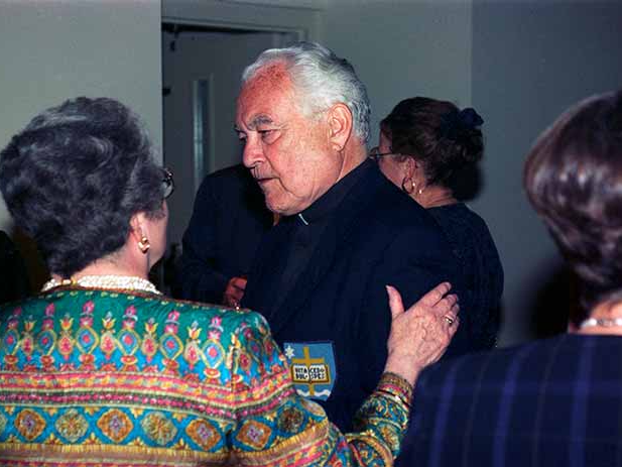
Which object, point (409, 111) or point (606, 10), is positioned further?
point (606, 10)

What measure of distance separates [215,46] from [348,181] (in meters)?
3.11

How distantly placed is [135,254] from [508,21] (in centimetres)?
324

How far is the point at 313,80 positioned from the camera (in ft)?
7.14

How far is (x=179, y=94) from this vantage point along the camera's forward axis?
5.42 meters

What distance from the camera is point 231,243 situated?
11.4ft

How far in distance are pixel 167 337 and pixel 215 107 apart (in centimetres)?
381

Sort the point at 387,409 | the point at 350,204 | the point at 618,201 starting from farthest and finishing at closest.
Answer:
the point at 350,204 > the point at 387,409 > the point at 618,201

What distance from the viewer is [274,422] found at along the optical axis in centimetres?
147

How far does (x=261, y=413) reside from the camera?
4.76ft

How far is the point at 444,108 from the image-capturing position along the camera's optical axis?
11.0 feet

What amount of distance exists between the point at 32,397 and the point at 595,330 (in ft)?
2.78

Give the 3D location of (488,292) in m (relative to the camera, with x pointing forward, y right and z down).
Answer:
(3.01, 0.55, 0.18)

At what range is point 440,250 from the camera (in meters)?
2.08

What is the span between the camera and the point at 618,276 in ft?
3.89

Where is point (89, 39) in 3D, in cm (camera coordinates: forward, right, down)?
(410, -94, -82)

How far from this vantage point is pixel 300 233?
2355 mm

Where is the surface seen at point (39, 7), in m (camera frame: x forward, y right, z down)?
(3.97, -1.12, -0.93)

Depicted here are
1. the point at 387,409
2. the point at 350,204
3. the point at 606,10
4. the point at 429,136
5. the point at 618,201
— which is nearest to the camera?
the point at 618,201

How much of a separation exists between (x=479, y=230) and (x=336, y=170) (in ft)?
3.22

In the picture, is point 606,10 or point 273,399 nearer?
point 273,399

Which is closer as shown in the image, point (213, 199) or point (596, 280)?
point (596, 280)

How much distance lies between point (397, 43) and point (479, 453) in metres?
3.53
